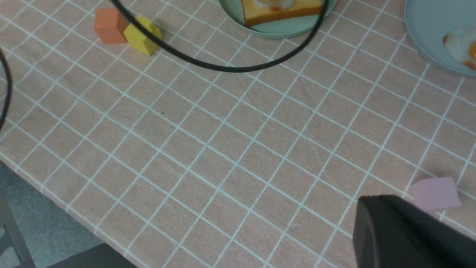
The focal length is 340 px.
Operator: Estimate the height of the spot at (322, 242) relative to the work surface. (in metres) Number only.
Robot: 0.000
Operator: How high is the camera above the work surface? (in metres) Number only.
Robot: 0.417
